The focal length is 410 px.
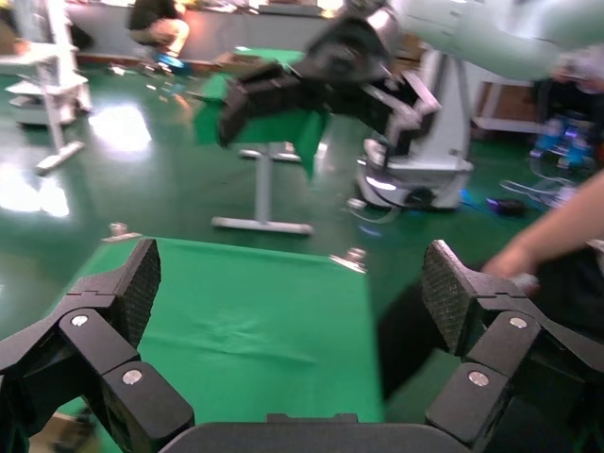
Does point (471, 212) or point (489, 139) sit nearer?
point (471, 212)

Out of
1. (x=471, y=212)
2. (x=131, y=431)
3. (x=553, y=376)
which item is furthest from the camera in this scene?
(x=471, y=212)

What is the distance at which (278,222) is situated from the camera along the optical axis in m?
2.460

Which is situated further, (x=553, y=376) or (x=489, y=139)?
(x=489, y=139)

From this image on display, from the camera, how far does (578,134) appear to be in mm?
3435

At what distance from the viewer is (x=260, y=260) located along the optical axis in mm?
917

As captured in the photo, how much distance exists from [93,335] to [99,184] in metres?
2.960

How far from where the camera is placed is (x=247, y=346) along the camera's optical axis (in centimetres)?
70.8

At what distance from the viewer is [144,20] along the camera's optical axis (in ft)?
15.400

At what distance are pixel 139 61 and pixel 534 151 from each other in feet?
15.567

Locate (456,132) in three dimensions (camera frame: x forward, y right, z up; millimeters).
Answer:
(2413, 868, 533)

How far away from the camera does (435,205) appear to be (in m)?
2.750

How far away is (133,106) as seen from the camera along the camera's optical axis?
411.5 centimetres

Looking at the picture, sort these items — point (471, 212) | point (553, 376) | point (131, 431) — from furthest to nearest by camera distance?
point (471, 212)
point (553, 376)
point (131, 431)

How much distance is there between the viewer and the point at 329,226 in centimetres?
251.1

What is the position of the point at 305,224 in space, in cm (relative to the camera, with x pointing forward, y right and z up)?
(249.9, 1.4, 1.4)

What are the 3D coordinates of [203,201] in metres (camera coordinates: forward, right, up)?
(2.658, -0.651, 0.164)

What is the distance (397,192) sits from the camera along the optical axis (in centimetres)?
269.5

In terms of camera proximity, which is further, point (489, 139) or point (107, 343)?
point (489, 139)

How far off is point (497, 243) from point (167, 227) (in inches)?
77.46

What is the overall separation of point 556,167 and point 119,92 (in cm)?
439.1

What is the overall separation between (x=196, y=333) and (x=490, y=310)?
26.29 inches

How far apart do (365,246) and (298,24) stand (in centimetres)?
366.0
